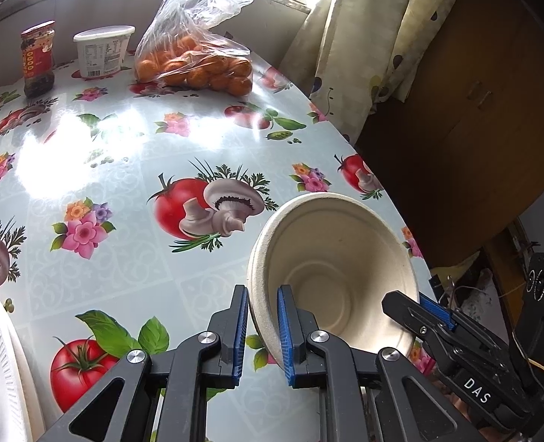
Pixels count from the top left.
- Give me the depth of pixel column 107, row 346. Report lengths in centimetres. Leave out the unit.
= 10.4
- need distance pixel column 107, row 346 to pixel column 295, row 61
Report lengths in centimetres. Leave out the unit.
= 75.3
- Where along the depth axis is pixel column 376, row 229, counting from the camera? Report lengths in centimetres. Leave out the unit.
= 16.4
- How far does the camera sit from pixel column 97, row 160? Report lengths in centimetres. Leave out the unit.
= 17.7
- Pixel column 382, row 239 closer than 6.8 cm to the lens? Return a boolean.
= false
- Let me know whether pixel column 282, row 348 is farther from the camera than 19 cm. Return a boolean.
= false
